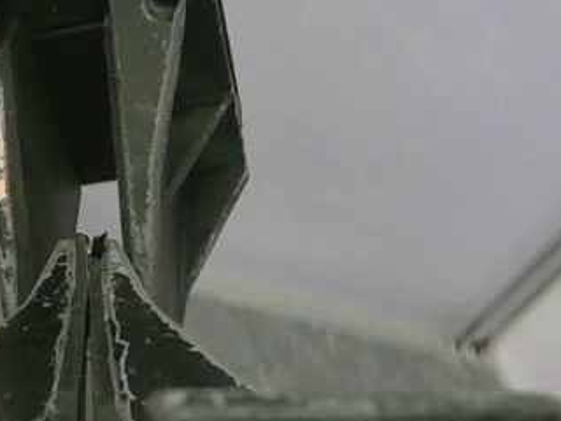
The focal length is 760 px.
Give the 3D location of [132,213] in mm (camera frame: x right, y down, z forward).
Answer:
(-31, 1, 157)

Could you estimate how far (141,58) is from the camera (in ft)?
0.531

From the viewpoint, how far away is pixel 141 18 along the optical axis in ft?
0.531

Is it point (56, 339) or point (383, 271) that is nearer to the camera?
point (56, 339)

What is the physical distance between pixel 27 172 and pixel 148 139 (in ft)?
0.097

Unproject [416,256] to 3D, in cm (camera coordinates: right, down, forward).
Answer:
(15.4, 5.4, 96.5)

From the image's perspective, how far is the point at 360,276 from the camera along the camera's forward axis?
38.18 inches

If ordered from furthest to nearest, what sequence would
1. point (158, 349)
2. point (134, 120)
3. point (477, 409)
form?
point (134, 120) > point (158, 349) > point (477, 409)

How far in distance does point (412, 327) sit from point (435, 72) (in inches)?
14.46

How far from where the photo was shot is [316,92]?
78.2 centimetres

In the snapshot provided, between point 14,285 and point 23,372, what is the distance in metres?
0.081

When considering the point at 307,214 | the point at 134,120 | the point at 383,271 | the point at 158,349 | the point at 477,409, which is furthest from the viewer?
the point at 383,271

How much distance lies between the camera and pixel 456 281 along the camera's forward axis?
1.009 meters

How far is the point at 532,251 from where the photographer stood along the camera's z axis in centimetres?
99.2

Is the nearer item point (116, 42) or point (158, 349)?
point (158, 349)

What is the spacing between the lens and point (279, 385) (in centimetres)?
78.1

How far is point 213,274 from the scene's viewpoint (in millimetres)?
930

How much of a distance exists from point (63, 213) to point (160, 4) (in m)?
0.060

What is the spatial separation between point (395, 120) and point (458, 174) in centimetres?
11.1

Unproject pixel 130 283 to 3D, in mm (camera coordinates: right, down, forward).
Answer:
(-23, 11, 113)

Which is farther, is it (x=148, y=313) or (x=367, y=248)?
(x=367, y=248)

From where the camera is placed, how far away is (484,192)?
3.000 feet

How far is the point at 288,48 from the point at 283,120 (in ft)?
0.274
